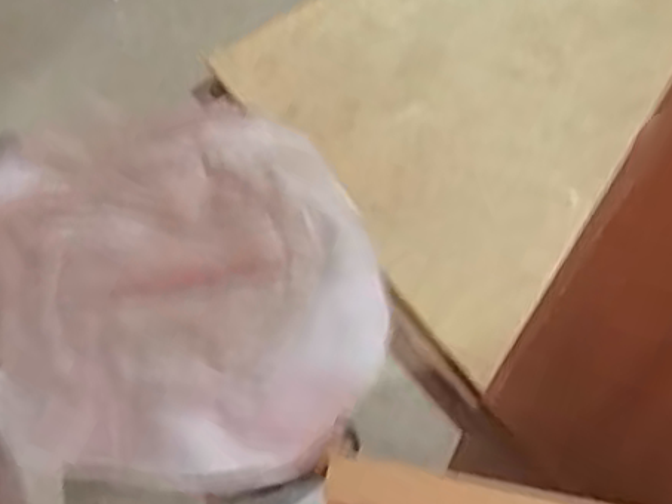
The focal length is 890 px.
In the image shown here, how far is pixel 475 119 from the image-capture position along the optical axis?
1.60 m

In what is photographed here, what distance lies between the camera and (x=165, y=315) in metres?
0.38

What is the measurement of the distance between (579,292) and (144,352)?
0.67 metres

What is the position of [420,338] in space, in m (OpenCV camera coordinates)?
(0.134, 0.138, 1.448)

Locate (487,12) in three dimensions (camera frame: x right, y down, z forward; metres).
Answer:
(0.294, -0.467, 1.736)

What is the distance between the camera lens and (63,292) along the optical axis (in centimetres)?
38.2

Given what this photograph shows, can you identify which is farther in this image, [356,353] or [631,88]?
[631,88]

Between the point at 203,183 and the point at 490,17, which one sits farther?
the point at 490,17

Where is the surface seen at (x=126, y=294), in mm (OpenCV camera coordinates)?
(-91, 18, 384)

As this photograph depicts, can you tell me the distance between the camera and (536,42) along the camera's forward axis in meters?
1.70

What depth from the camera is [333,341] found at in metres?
0.37

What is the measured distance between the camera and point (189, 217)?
15.58 inches

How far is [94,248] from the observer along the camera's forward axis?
389 mm

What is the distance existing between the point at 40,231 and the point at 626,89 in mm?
1413

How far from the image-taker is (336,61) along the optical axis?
5.348 feet

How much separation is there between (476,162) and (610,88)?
0.28m

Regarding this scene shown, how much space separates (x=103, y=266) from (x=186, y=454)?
9.1 centimetres

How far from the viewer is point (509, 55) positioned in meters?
1.69

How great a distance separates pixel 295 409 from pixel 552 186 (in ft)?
4.18

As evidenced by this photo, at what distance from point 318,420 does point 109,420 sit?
89mm

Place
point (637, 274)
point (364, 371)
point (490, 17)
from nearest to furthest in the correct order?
point (364, 371) < point (637, 274) < point (490, 17)

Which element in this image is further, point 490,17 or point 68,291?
point 490,17

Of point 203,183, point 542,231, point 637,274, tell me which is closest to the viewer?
point 203,183
